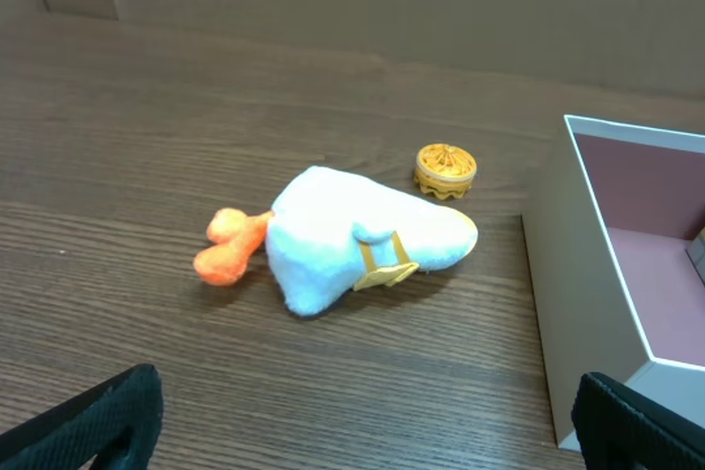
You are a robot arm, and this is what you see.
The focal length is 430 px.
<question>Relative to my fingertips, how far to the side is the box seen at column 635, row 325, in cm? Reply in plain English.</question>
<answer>Seen from the wrist camera, the box seen at column 635, row 325 is offset from the fingertips by 10.5 cm right.</answer>
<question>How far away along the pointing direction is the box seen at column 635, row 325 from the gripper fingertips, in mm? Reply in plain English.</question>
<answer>Moving straight along its axis, the tool tip reaches the level of the box seen at column 635, row 325 after 64 mm.</answer>
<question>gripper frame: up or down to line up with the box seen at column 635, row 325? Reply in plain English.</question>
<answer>In gripper coordinates, the vertical direction toward the box seen at column 635, row 325 is down.</answer>
